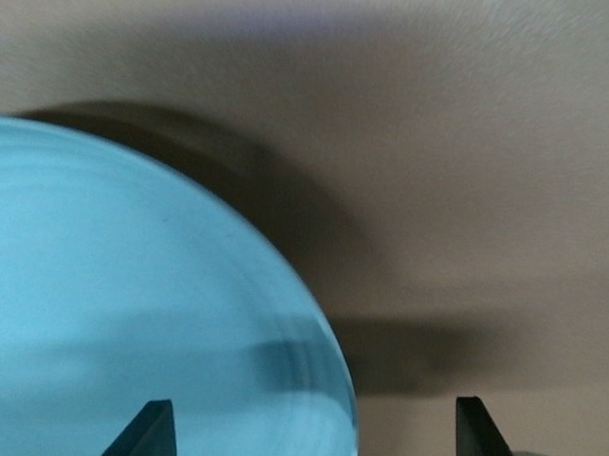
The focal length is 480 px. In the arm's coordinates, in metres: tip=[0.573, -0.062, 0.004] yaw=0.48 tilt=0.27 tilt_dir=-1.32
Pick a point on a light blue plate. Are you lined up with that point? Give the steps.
Light blue plate: at (114, 290)
Going straight down, the gripper lands at: (318, 396)
Gap right in the picture ≈ -0.069 m
Gap up in the picture ≈ 0.039 m
Picture right, in the arm's axes = (cos(yaw), sin(yaw)) = (cos(0.48), sin(0.48)) = (0.887, 0.462)
Picture up, in the arm's axes = (-sin(yaw), cos(yaw)) = (-0.462, 0.887)
Move = gap right * picture right + gap up * picture up = -0.069 * (0.887, 0.462) + 0.039 * (-0.462, 0.887) = (-0.079, 0.003) m
Goal = tip + move = (0.573, -0.062) + (-0.079, 0.003) = (0.494, -0.059) m
Distance to move = sqrt((-0.079)^2 + 0.003^2) = 0.079 m
Lined up (within 0.02 m)? 0.079 >= 0.02, so no
